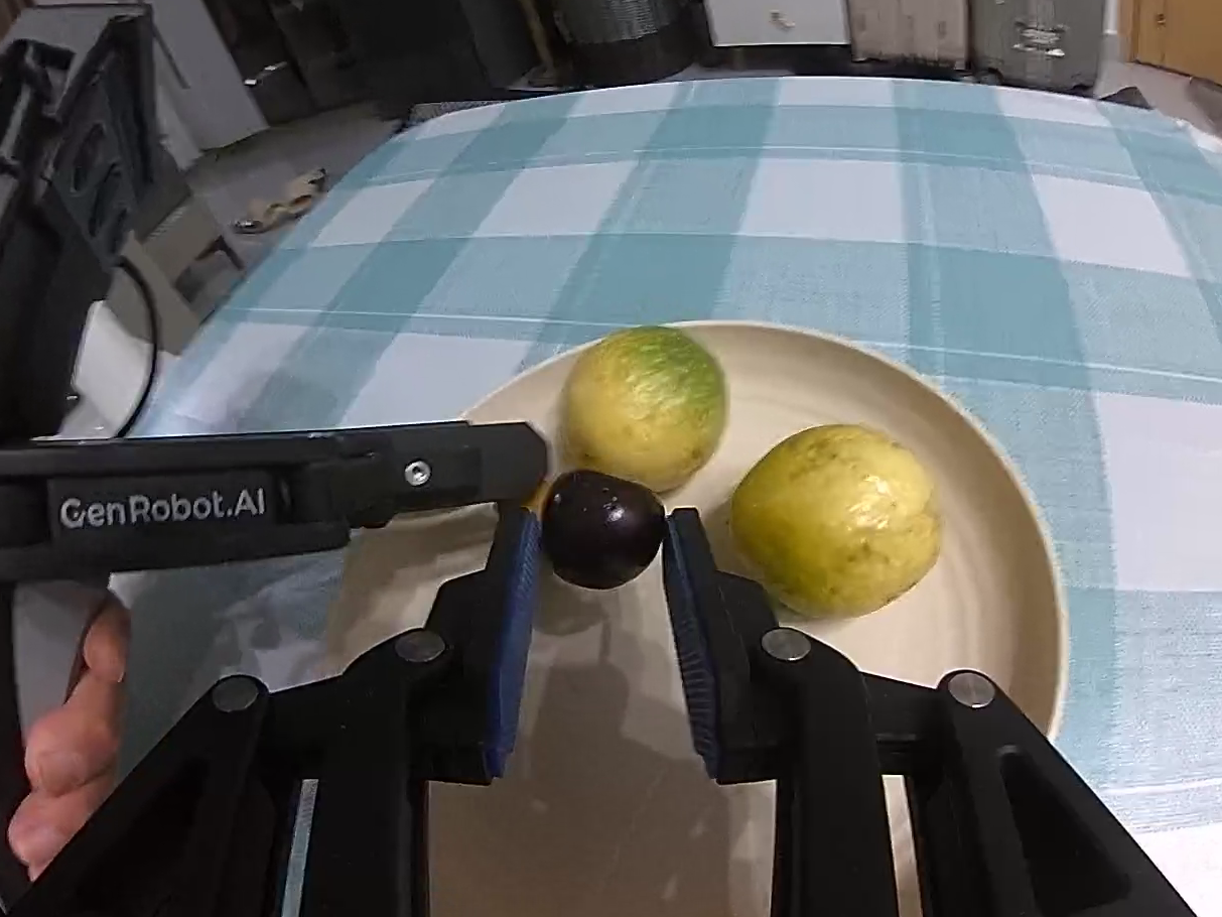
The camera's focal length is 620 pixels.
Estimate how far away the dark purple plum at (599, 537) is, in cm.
13.2
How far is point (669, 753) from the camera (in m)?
0.138
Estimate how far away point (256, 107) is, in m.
2.332
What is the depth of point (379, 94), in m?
1.944
